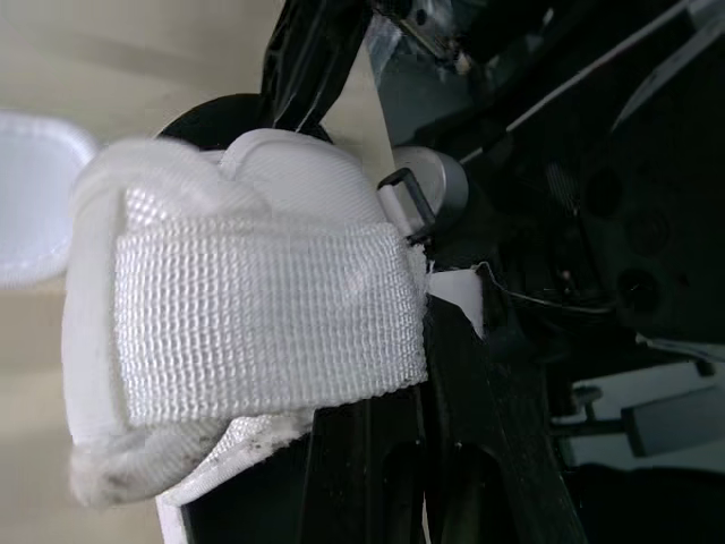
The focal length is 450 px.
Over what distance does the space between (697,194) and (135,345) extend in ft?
0.889

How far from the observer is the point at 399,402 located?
6.2 cm

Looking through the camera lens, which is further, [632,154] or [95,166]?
[632,154]

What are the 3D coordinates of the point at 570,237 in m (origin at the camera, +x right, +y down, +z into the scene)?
(0.151, -0.025, 0.326)

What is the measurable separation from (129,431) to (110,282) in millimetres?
21

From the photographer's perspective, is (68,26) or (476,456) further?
(68,26)

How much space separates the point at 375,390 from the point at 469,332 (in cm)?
1.9

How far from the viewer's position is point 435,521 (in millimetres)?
62

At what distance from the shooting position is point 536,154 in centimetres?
39.6

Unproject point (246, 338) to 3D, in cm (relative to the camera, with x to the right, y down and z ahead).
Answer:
(-1.5, 0.9, 5.8)

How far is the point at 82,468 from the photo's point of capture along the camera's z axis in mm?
65

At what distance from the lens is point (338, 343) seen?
6.1cm

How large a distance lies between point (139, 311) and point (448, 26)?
0.575ft

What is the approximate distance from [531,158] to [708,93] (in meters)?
0.173

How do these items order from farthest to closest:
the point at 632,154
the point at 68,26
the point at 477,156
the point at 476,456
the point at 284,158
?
the point at 477,156
the point at 632,154
the point at 68,26
the point at 284,158
the point at 476,456

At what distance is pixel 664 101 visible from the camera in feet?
0.812

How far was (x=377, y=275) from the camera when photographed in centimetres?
6.5

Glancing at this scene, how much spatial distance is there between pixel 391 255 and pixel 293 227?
15 mm

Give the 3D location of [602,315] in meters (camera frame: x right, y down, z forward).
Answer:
(0.173, 0.032, 0.323)

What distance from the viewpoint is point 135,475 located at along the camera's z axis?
0.206 feet

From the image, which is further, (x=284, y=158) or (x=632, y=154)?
(x=632, y=154)

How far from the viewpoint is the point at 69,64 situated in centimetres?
16.4

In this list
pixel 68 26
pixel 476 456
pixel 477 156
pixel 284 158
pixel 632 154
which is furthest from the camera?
pixel 477 156
